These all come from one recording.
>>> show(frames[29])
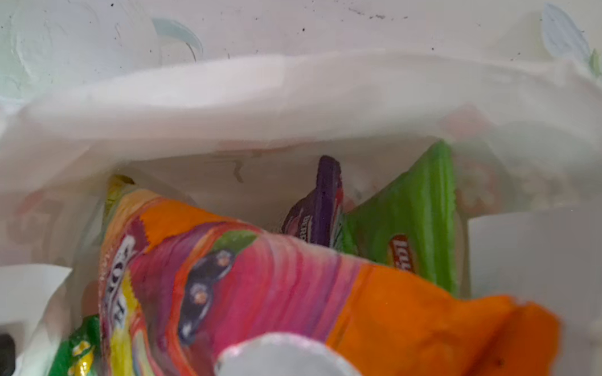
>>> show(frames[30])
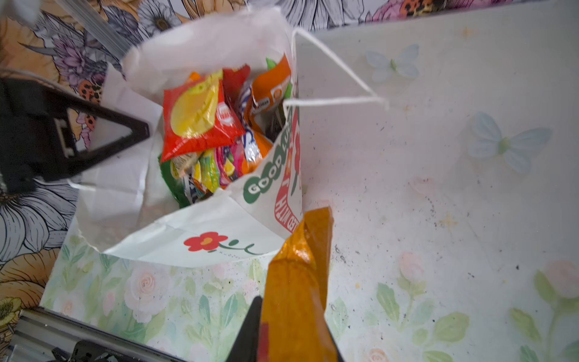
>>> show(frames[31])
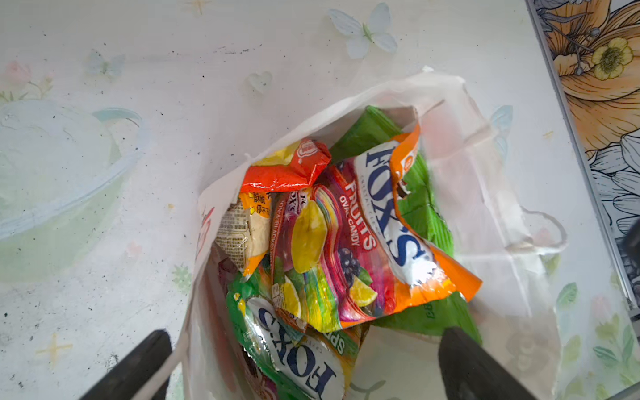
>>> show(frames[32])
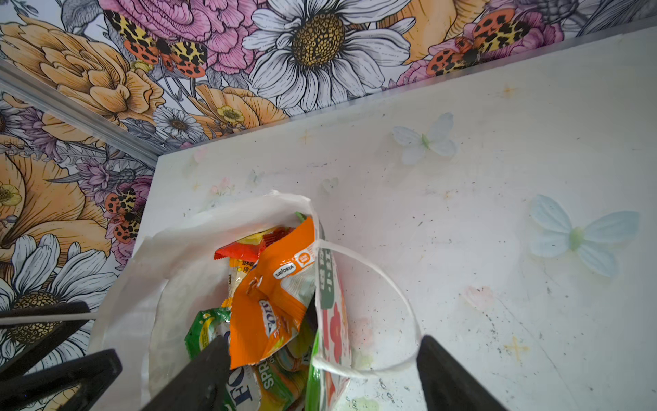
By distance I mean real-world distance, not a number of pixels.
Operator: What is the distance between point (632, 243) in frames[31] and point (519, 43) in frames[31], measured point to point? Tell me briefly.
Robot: approx 56.1 cm
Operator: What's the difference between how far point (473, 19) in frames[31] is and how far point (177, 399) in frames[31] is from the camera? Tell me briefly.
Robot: Approximately 16.9 cm.
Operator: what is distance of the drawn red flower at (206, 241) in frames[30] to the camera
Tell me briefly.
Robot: About 20.2 cm.
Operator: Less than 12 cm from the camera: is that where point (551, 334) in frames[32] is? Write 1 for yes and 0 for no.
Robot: 0
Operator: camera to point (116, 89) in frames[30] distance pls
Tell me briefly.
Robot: About 19.3 cm.
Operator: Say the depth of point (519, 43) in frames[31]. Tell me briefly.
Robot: That's 53.5 cm.
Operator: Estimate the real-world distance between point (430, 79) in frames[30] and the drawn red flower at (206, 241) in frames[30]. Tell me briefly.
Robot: About 48.6 cm.
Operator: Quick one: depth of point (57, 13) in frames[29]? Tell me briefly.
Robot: 35.7 cm from the camera.
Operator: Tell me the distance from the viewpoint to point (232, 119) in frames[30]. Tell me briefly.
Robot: Looks like 17.5 cm.
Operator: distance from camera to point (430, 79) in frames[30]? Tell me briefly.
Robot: That's 39.9 cm.
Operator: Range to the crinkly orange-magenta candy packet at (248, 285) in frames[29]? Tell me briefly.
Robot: Looks like 7.8 cm.
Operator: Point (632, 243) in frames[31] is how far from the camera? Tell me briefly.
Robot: 11.5 cm or so.
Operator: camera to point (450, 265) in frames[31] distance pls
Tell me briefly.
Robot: Roughly 16.2 cm from the viewpoint.
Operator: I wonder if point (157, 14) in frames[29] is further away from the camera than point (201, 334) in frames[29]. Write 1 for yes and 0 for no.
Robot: 1
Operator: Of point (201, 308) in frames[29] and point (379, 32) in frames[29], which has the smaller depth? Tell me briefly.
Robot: Point (201, 308) in frames[29] is in front.
